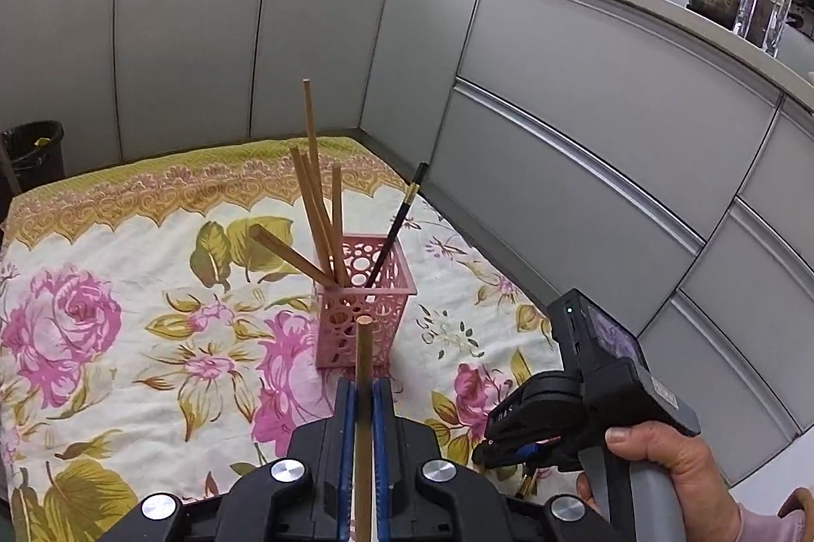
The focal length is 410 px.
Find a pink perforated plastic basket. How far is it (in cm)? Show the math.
Pixel: (383, 300)
Opposite edges: (316, 301), (406, 300)
Size in the image = √((406 - 316)² + (301 - 300)²) = 90 px
True size ≈ 7.0 cm
Distance = focal length × true size / size in the image = 410 × 7.0 / 90 = 31.9 cm
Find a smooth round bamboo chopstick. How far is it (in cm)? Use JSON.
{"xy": [365, 354], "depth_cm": 12.4}
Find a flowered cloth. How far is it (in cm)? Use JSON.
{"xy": [152, 342], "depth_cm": 34.6}
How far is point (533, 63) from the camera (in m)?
0.756
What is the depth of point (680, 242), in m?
0.602
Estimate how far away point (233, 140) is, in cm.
115.8
